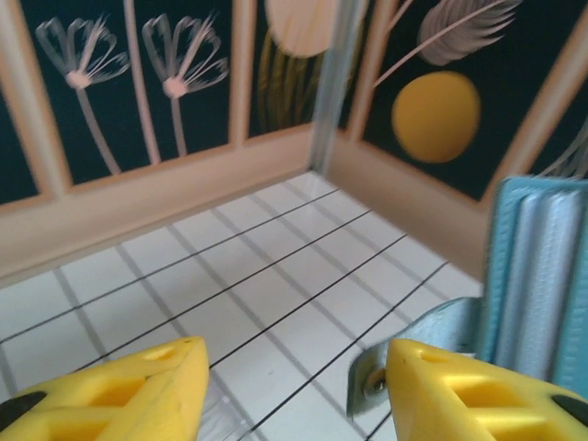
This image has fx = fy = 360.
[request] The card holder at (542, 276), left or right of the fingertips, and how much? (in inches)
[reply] right by 2.8 in
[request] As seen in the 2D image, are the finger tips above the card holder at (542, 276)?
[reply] no
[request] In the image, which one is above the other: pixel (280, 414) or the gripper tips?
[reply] the gripper tips
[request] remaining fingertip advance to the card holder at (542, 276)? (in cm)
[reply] about 2.0 cm
